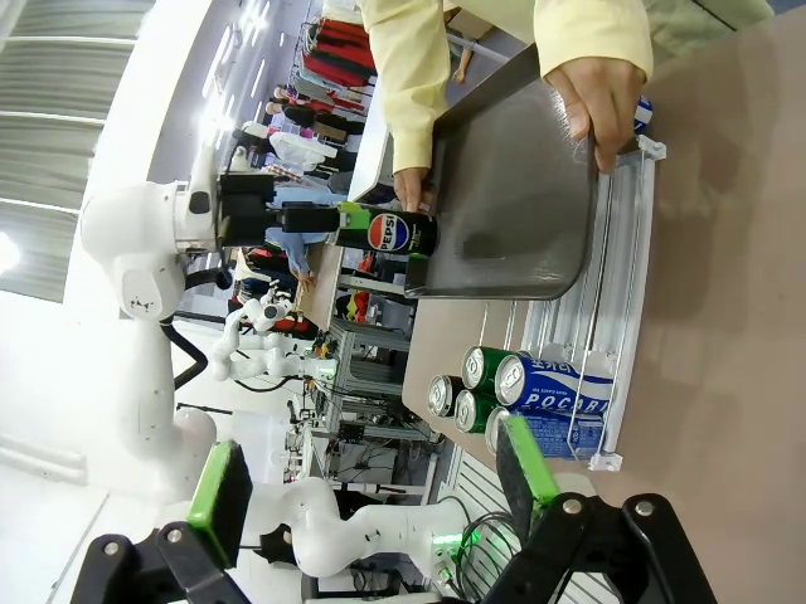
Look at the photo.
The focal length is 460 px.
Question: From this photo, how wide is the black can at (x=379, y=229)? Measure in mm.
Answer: roughly 51 millimetres

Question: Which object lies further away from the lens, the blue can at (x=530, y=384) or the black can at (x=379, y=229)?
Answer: the black can

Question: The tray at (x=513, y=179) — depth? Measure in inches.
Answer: roughly 19.1 inches

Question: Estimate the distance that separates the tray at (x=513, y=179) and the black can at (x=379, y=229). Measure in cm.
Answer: roughly 16.7 centimetres

